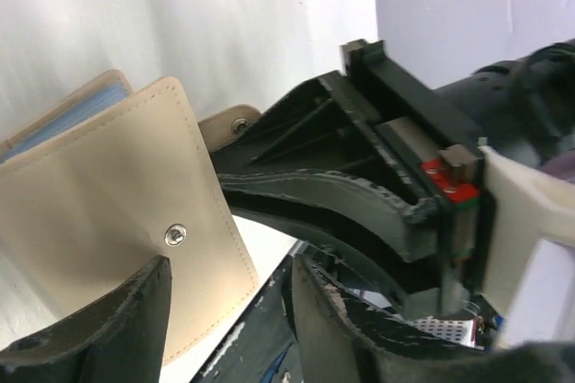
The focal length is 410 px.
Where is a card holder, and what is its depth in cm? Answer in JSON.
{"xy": [97, 197], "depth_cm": 12.4}
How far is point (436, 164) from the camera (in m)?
0.12
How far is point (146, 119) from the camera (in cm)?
12.5
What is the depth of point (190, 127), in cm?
13.4
